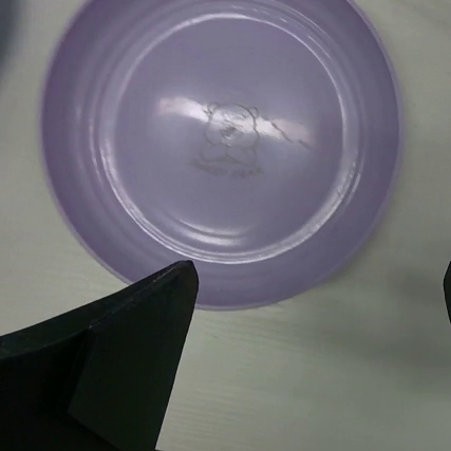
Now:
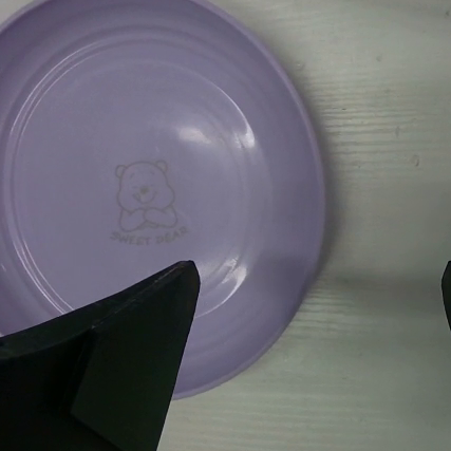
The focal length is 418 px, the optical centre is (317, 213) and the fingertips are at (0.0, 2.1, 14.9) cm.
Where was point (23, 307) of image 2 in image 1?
[88, 203]
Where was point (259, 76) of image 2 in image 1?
[360, 62]
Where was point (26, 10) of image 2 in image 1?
out of view
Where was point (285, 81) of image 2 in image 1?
[388, 65]
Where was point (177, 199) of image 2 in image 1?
[260, 143]
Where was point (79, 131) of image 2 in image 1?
[183, 63]
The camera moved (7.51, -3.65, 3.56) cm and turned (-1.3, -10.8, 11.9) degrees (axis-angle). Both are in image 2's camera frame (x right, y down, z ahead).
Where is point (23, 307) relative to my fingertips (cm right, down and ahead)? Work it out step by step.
Match in image 1: (88, 203)
Lens distortion: small
Without the rotation = (88, 203) rotated by (1.3, 10.8, -11.9) degrees = (183, 231)
Shift in x = 183 - 23 = 160 px
Pixels from centre = 183 - 317 = -134 px
Depth = (focal length * move right - pixels from centre * move ahead) / shift = (418 * 7.51 - (-134) * 3.56) / 160 = (3139.18 - (-477.04)) / 160 = 3616.22 / 160 = 22.6 cm
Right of the camera: about -16.1 cm
Down from the camera: about 5.2 cm
Offset = (right, down, depth) - fingertips = (-16.1, 5.2, 22.6) - (0.0, 2.1, 14.9) = (-16.1, 3.1, 7.7) cm
Is that point where the fingertips would close? no
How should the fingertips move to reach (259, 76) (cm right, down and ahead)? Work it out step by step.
Match in image 1: (360, 62)
Lens distortion: small
Without the rotation = (360, 62) rotated by (1.3, 10.8, -11.9) degrees = (407, 32)
Shift in x = 407 - 259 = 148 px
Pixels from centre = 407 - 317 = 90 px
Depth = (focal length * move right - pixels from centre * move ahead) / shift = (418 * 7.51 - 90 * 3.56) / 148 = (3139.18 - 320.4) / 148 = 2818.78 / 148 = 19.0 cm
Right of the camera = (x - centre x) * depth / focal length = (259 - 317) * 19.0 / 418 = -2.6 cm
Down from the camera = (y - centre y) * depth / focal length = (76 - 213) * 19.0 / 418 = -6.2 cm
Offset = (right, down, depth) - fingertips = (-2.6, -6.2, 19.0) - (0.0, 2.1, 14.9) = (-2.6, -8.3, 4.1) cm
Is that point where the fingertips would close? no
